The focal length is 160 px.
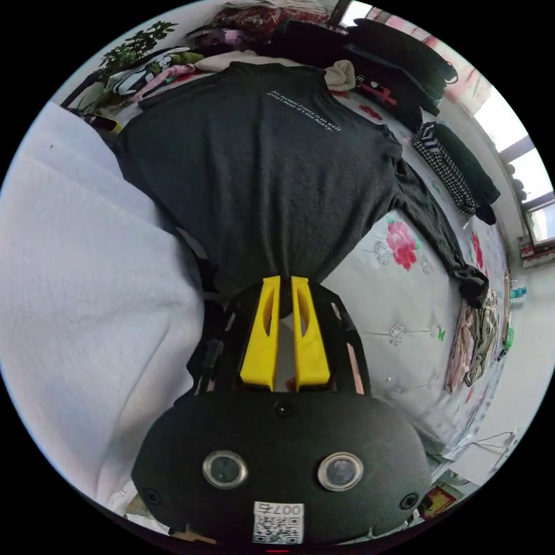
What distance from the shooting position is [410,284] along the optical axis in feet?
0.689

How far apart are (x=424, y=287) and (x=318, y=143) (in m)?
0.308

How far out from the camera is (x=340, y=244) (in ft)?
0.628

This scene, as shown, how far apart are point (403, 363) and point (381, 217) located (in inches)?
9.27

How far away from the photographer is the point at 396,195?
209 millimetres

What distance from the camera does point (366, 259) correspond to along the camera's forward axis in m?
0.200

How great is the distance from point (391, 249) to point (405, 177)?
17.7cm

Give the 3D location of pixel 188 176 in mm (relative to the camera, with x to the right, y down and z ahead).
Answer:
(-127, -150, 179)

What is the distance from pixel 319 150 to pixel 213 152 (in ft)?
0.541

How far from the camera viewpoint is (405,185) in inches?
8.81

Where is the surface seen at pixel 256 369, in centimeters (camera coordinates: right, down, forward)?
(-0.9, 3.6, 6.1)

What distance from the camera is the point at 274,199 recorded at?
0.605ft

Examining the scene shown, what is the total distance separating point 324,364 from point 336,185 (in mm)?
234

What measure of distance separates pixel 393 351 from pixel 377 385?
65 millimetres

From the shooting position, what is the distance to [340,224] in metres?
0.195

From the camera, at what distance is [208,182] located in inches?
7.08

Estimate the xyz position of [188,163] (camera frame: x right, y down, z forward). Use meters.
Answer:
(-0.130, -0.172, 0.178)

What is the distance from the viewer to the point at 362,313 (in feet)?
0.630
